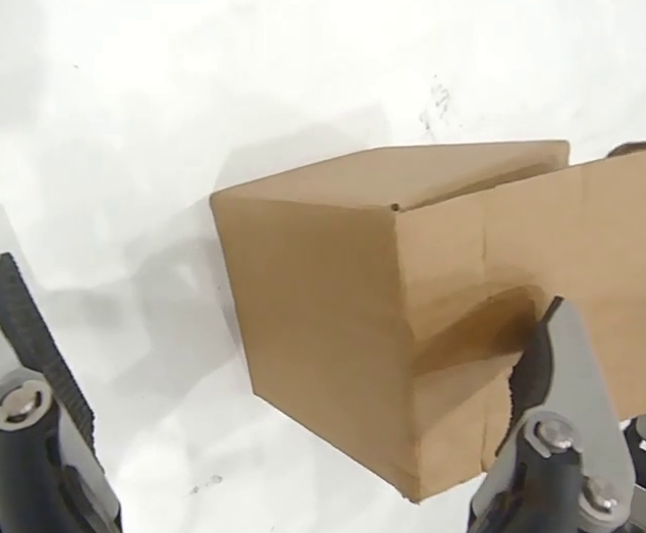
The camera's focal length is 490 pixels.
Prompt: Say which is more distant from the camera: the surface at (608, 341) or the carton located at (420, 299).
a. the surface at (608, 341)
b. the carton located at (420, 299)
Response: a. the surface at (608, 341)

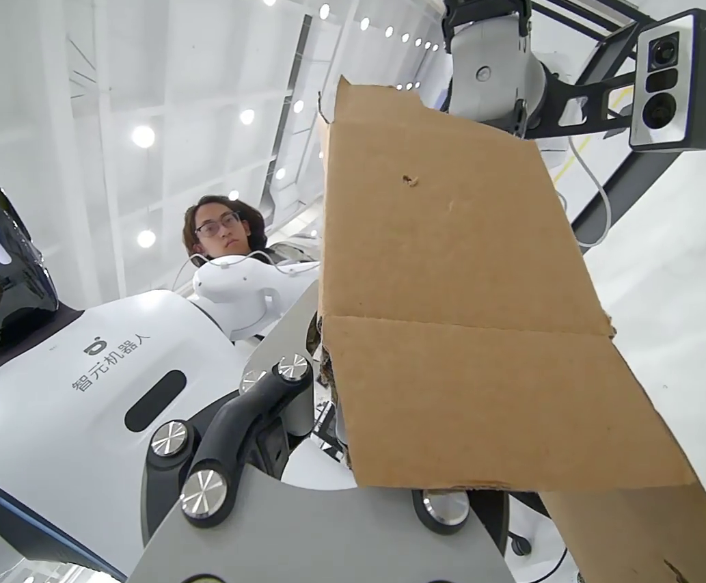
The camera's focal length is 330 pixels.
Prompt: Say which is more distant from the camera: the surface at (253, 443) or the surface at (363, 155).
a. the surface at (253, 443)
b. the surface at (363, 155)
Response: b. the surface at (363, 155)

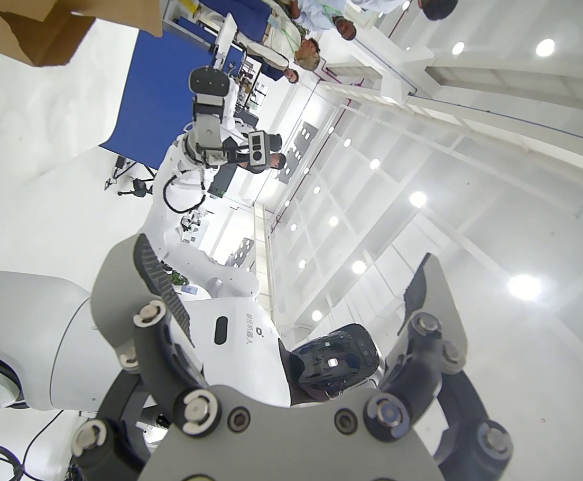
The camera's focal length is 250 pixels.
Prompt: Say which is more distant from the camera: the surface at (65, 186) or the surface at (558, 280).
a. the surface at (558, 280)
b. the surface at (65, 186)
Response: a. the surface at (558, 280)

